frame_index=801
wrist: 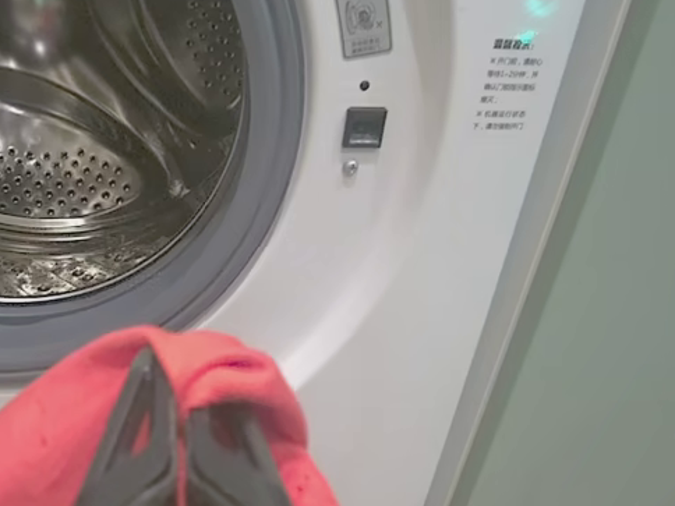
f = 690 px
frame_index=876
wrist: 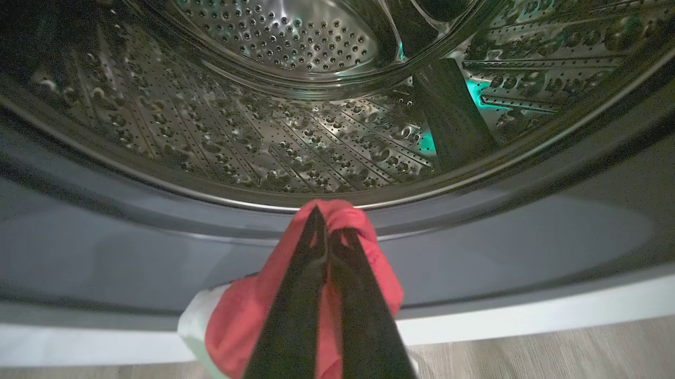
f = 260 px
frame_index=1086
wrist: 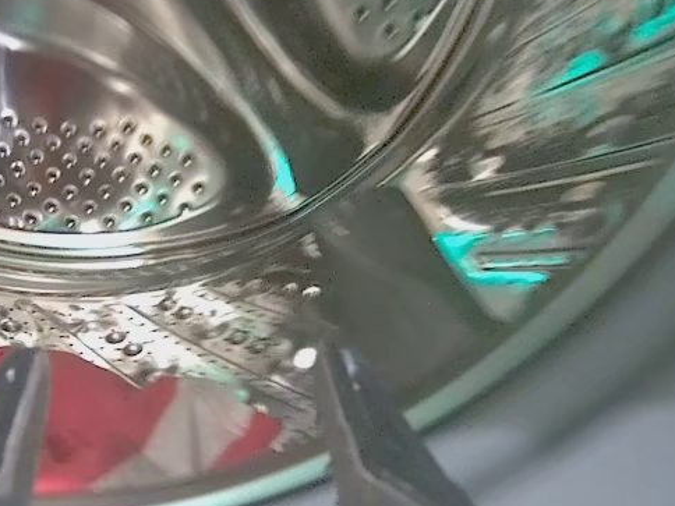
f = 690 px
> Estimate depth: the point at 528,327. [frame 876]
19.6 cm
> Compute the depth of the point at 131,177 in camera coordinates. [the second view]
16.9 cm
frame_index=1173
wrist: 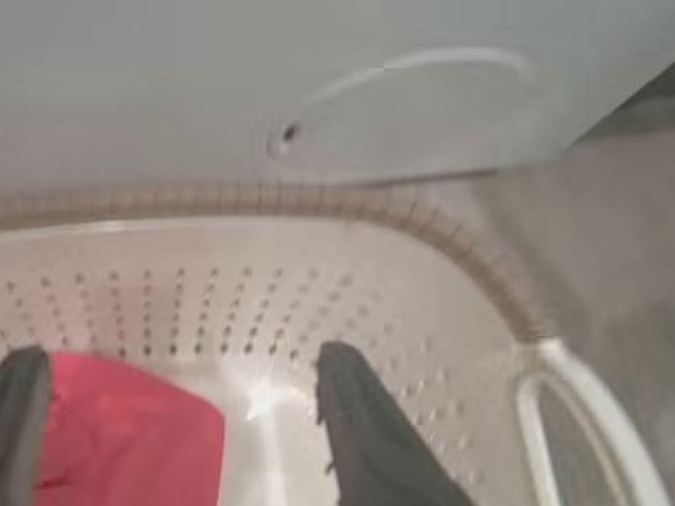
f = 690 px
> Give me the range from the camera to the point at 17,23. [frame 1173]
18.0 cm
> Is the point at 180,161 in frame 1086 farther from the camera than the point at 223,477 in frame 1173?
yes
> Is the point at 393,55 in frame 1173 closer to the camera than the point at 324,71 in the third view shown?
yes
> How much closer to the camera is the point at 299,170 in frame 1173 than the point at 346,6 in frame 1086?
8.5 cm
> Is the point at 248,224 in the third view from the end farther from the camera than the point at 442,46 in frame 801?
no
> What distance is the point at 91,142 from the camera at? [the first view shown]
71.0 cm
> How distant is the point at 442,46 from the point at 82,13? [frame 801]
42.0 cm
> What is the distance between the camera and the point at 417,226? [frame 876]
18.2 cm
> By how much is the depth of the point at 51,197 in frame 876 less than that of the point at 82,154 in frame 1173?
12.6 cm
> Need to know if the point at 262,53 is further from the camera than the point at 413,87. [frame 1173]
no
